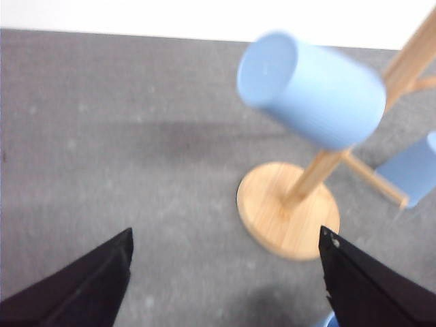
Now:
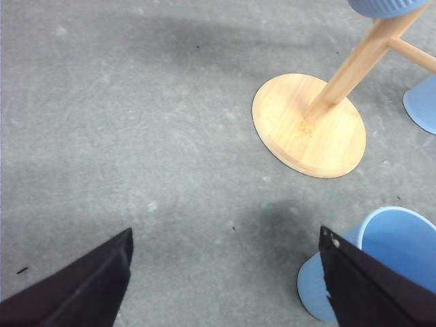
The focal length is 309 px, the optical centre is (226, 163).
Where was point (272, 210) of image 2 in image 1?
[257, 296]
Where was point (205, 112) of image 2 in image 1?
[195, 206]
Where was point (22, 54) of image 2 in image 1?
[39, 168]
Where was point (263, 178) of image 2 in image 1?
[248, 265]
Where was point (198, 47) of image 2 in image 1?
[188, 146]
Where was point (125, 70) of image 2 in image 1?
[125, 174]
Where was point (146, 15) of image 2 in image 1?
[143, 122]
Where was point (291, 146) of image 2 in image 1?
[272, 232]
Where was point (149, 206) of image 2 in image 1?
[146, 300]
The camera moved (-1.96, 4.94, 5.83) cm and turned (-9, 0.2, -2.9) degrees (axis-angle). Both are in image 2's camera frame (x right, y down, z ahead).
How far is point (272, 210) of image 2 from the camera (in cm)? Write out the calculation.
Match in image 1: (257, 296)
Lens distortion: small
Corrected for the turn = (257, 296) rotated by (9, -0.2, 2.9) degrees = (249, 243)
Disparity in y = 243 − 210 = 33 px
Pixels from centre = 243 − 163 = 80 px
Depth = (focal length × move down − pixels from centre × move ahead) / disparity = (309 × 4.94 − 80 × 5.83) / 33 = (1526.46 − 466.4) / 33 = 1060.06 / 33 = 32.1 cm
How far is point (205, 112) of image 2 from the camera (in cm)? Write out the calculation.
Match in image 1: (195, 206)
Lens distortion: small
Corrected for the turn = (195, 206) rotated by (9, -0.2, 2.9) degrees = (193, 156)
Disparity in y = 156 − 112 = 44 px
Pixels from centre = 156 − 163 = -7 px
Depth = (focal length × move down − pixels from centre × move ahead) / disparity = (309 × 4.94 − (-7) × 5.83) / 44 = (1526.46 − (-40.81)) / 44 = 1567.27 / 44 = 35.6 cm
